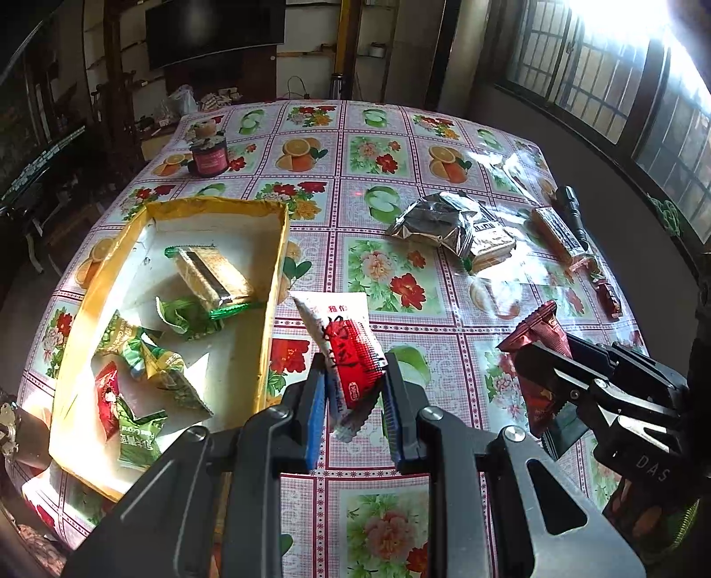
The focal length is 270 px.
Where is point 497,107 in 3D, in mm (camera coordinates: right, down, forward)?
(1000, -1282, 1364)

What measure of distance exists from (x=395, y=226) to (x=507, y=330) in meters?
0.16

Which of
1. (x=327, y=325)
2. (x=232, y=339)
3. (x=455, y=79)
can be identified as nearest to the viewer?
(x=327, y=325)

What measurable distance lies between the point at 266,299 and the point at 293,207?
0.474 ft

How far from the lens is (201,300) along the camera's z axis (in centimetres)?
19.4

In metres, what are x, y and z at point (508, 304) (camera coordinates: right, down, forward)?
(0.170, 0.012, 0.264)

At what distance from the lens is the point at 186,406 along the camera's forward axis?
15.9cm

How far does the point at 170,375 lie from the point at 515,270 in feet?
1.20

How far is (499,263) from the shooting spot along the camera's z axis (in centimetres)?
30.0

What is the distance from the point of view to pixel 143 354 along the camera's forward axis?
0.15m

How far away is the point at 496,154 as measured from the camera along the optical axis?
16.87 inches

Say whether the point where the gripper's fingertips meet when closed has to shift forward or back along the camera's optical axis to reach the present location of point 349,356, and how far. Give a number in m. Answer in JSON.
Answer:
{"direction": "back", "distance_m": 0.026}

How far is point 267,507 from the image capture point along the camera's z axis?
0.04 metres

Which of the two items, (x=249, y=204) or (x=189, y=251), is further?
(x=249, y=204)

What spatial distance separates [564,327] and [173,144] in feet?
2.46

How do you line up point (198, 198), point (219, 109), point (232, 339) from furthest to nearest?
1. point (219, 109)
2. point (198, 198)
3. point (232, 339)

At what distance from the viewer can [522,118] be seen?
117.3cm

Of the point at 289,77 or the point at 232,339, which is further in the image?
the point at 289,77

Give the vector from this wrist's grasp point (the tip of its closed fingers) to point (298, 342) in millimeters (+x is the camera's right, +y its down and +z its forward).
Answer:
(-44, 5, 87)

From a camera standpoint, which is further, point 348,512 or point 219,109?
point 219,109

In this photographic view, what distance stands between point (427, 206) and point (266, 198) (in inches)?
7.94

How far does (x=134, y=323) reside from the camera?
0.604 ft

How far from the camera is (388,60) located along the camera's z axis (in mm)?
1506

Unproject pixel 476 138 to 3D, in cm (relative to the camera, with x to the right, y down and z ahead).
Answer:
(25.0, -31.4, 44.7)

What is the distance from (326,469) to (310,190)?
1.055 feet

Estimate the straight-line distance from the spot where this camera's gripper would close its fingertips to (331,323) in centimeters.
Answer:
3.1

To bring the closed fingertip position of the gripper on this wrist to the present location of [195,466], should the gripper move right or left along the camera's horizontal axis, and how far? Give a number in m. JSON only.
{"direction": "left", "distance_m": 0.040}
